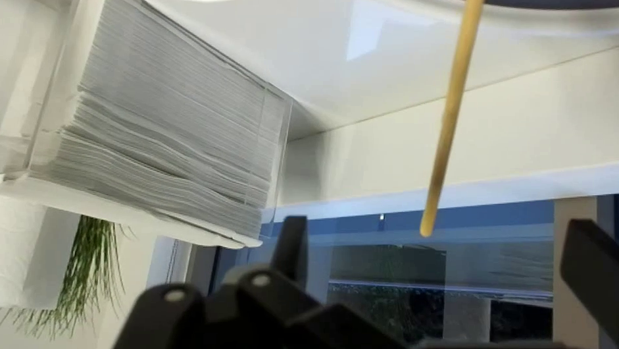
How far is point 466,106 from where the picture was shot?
0.51 metres

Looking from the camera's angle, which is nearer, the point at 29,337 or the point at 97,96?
the point at 97,96

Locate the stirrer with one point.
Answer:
(454, 89)

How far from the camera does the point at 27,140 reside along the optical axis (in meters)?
0.39

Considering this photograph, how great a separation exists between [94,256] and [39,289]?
0.22 m

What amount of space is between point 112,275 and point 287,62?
1.700ft

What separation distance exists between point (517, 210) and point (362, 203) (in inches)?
8.04

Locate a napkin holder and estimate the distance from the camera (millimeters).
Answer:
(162, 122), 463 millimeters

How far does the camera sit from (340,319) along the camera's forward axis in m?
0.09

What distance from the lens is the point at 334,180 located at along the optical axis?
0.66 m

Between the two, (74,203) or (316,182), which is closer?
(74,203)

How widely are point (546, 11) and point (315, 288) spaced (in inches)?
36.54

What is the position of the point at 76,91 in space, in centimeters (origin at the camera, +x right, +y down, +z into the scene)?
(-18.6, -6.7, 40.4)

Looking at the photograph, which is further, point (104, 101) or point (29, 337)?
point (29, 337)

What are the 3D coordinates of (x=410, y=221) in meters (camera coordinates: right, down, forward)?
(0.170, 0.079, 0.794)

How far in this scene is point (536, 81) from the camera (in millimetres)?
452

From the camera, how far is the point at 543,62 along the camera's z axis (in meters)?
0.44

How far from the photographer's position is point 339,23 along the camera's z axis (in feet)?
1.40

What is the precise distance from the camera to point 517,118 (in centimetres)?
46.0
